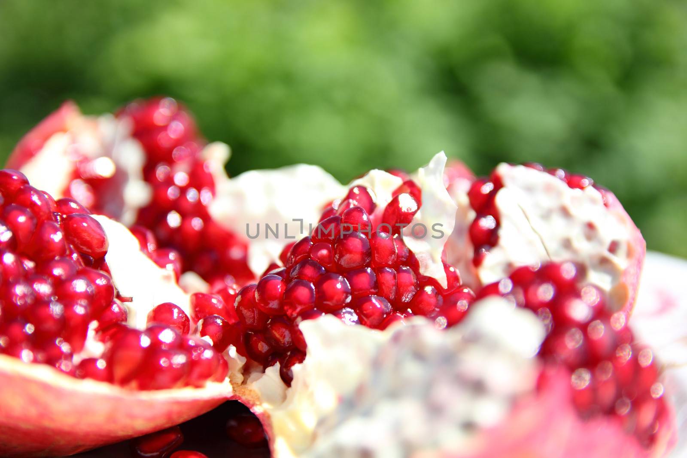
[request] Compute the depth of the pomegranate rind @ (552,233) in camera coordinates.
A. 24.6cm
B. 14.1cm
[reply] A. 24.6cm
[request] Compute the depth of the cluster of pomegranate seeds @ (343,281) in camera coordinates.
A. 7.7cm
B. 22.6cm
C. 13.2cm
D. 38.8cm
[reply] B. 22.6cm
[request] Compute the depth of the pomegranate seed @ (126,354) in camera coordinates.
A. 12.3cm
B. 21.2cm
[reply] B. 21.2cm
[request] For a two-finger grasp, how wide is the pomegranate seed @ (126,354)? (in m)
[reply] 0.008m
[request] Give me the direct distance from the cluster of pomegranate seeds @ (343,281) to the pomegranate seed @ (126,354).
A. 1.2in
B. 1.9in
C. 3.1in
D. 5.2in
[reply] B. 1.9in
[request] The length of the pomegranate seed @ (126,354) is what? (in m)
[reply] 0.012m
